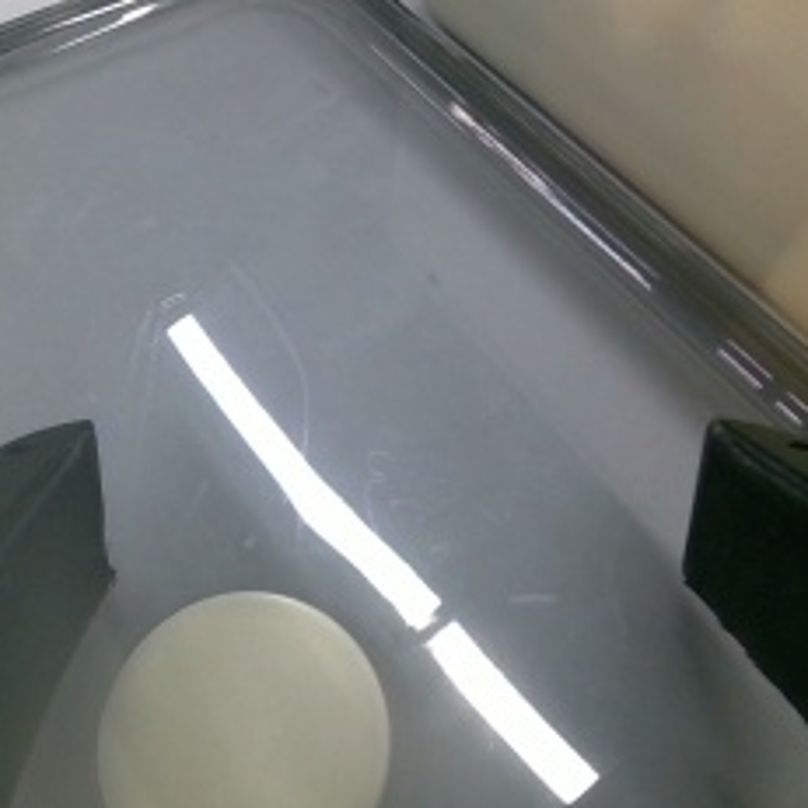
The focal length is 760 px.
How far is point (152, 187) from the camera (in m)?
0.144
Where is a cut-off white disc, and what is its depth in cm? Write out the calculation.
Location: (243, 746)
Endpoints: (103, 715), (386, 715)
Size in the image = 386 - 103 = 283 px
Actual size: about 3.6 cm
Depth = focal length * actual size / size in the image = 760 * 3.6 / 283 = 9.7 cm
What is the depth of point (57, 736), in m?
0.097
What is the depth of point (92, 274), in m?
0.134
